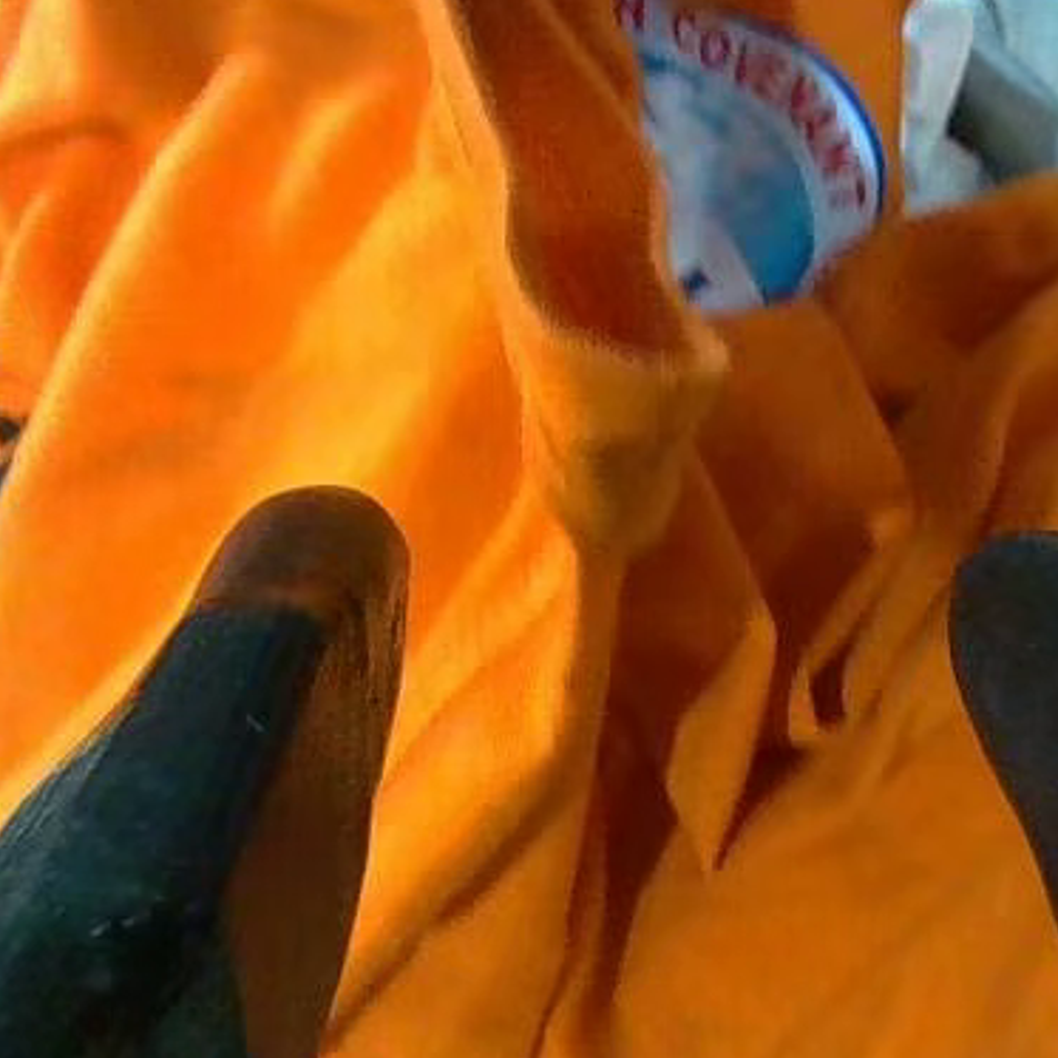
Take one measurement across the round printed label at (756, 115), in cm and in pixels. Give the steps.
Physical size ≈ 4.5 cm
Edges: (734, 14), (796, 297)
Apparent size = sqrt((796 - 734)^2 + (297 - 14)^2) = 290 px
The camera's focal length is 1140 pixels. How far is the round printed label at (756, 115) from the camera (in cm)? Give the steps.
Distance = focal length * physical size / apparent size = 1140 * 4.5 / 290 = 17.7 cm
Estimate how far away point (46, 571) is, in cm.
16.8
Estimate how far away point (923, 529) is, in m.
0.171
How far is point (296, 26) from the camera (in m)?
0.147
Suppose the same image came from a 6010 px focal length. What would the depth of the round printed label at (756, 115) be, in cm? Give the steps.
Distance = focal length * physical size / apparent size = 6010 * 4.5 / 290 = 93.3 cm
